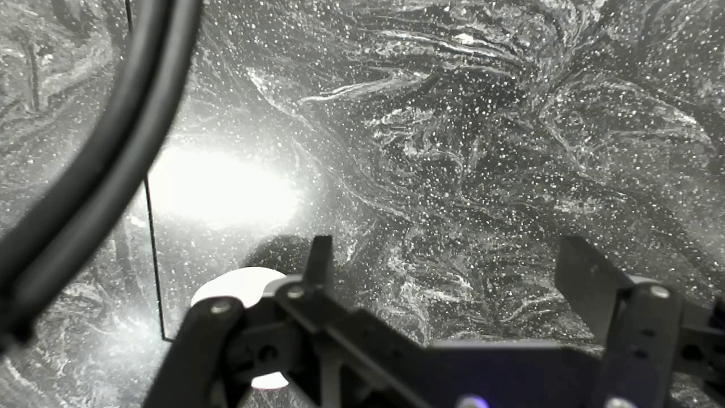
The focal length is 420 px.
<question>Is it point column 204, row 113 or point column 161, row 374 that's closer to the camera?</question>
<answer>point column 161, row 374</answer>
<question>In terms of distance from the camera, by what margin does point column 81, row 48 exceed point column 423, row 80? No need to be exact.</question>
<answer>7cm</answer>
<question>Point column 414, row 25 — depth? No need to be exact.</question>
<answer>30cm</answer>
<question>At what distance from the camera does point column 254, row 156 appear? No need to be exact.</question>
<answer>36cm</answer>
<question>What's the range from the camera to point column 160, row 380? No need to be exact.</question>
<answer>8cm</answer>
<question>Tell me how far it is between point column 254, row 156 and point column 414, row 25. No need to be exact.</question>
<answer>17cm</answer>
